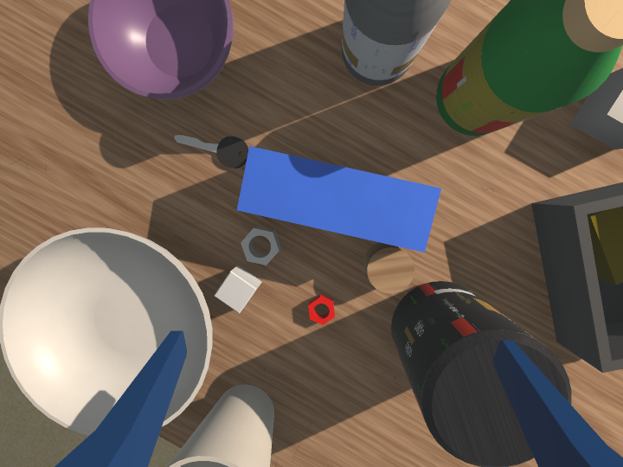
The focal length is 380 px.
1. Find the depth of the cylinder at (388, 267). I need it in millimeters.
264 mm
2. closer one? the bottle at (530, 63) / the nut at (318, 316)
the bottle
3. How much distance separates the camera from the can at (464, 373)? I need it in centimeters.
18.7 cm
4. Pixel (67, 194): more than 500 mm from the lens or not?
nope
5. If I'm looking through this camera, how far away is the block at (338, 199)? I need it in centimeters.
22.9 cm
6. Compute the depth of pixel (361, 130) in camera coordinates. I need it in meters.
0.283 m
